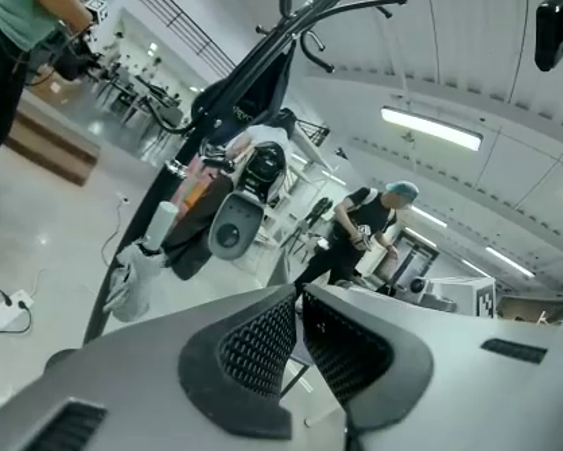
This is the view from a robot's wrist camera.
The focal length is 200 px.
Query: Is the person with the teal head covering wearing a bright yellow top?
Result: No, that person's top is black.
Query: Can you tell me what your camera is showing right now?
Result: I see a tilted view of a bright indoor workspace past my gripper's dark textured fingers, with a black coat rack holding hung items, a person in a black top and a teal head covering, and another person partly in view at the upper left.
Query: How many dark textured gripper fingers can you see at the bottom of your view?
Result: I can see two gripper fingers.
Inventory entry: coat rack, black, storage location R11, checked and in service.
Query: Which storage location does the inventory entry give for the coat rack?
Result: The entry gives storage location R11.
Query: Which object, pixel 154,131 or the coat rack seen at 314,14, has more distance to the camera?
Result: Pixel 154,131.
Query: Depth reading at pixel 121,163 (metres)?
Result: ~2.18 metres.
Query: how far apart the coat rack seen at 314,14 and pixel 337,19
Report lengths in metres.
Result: ~2.13 metres.
